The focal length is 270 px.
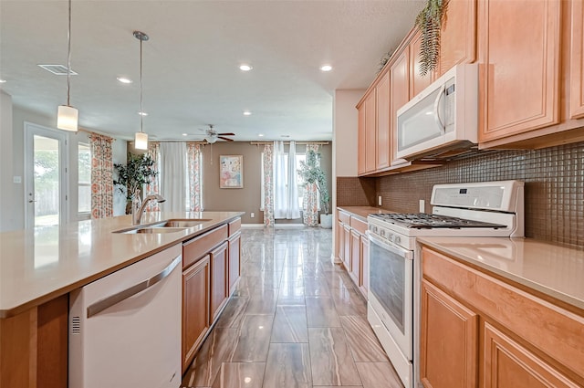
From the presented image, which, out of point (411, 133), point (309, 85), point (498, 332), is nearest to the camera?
point (498, 332)

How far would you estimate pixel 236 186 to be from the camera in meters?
8.33

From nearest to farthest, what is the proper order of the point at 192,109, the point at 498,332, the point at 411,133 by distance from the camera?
1. the point at 498,332
2. the point at 411,133
3. the point at 192,109

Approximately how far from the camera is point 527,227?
58.2 inches

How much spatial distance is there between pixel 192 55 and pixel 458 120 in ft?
9.15

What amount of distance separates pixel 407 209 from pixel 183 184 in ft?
22.9

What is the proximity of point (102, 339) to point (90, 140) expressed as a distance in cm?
769

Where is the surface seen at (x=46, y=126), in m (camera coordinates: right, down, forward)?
(-5.03, -1.39, 5.61)

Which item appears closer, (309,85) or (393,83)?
(393,83)

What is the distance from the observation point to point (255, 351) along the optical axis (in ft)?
6.34

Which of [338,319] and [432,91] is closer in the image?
[432,91]

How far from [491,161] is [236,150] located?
7.28 metres

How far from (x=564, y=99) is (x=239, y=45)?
105 inches

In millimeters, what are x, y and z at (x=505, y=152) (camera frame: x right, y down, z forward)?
(1270, -244, 1621)

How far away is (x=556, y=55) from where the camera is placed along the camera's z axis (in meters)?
1.00

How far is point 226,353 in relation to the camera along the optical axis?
1897 millimetres

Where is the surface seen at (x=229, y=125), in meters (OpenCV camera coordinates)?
(-1.45, -1.59, 6.35)

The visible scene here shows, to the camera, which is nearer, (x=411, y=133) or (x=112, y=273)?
(x=112, y=273)

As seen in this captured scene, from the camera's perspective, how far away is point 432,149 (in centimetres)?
178

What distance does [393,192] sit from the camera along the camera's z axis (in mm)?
3387

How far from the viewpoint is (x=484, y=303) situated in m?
0.98

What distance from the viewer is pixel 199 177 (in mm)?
8258

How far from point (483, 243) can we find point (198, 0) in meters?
2.54
